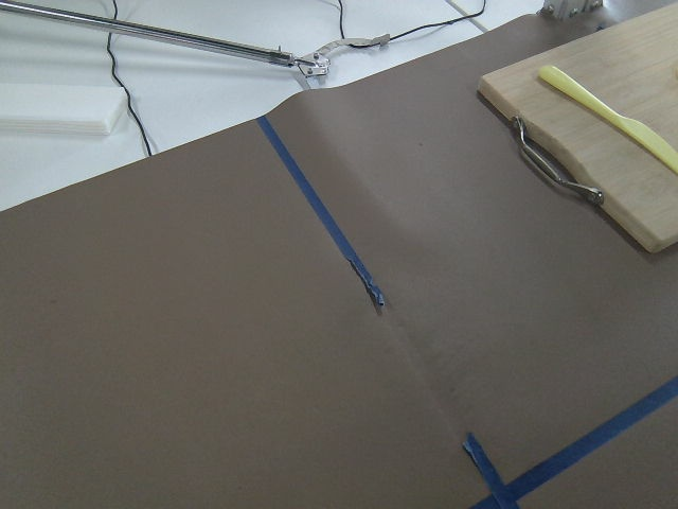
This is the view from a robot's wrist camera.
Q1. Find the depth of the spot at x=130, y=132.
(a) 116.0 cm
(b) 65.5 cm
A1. b

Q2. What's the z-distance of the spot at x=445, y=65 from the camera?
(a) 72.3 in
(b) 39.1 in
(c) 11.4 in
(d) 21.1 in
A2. d

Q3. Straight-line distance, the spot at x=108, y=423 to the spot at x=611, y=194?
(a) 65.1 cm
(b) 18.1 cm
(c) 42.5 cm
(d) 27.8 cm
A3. c

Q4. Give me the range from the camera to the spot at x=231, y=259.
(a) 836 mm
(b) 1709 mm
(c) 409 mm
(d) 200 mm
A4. c

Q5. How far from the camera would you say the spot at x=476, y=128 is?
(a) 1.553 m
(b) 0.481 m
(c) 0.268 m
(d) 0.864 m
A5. b

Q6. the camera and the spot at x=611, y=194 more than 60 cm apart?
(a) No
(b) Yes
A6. a

